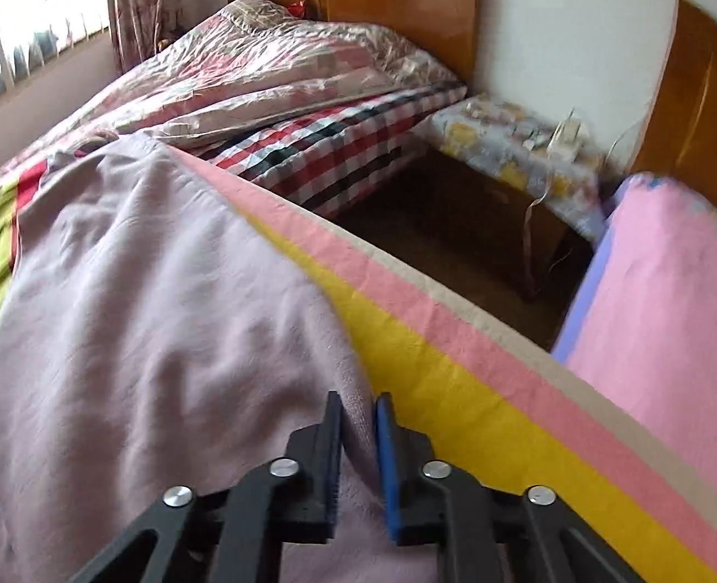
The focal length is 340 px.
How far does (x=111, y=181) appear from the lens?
0.801 ft

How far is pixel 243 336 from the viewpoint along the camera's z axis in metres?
0.140

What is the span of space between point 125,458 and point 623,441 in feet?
0.758

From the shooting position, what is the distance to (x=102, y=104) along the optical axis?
98.9cm

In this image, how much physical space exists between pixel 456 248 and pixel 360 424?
3.250 ft

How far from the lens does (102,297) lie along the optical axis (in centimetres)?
15.3

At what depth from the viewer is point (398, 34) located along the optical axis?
1.047 m

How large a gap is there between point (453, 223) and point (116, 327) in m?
1.025

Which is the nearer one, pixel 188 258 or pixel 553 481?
pixel 553 481

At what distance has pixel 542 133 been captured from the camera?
2.669 ft

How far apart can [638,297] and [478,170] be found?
0.588 meters

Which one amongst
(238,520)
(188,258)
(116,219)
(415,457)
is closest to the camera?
(238,520)

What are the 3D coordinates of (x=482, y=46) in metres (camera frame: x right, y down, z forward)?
(0.441, -0.889, 0.928)

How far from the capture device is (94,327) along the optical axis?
14.0cm

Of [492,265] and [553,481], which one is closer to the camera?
[553,481]

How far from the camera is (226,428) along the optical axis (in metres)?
0.118

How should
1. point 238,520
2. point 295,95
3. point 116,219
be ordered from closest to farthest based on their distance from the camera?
point 238,520, point 116,219, point 295,95

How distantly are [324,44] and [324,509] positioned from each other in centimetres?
119.8

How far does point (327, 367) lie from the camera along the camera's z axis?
12.6cm

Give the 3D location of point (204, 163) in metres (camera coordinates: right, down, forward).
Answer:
(-0.132, -0.113, 0.261)

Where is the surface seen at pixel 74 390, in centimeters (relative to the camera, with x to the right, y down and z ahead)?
(-13.5, 4.3, 11.5)

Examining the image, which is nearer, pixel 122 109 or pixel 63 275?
pixel 63 275

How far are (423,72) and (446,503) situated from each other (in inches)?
46.54
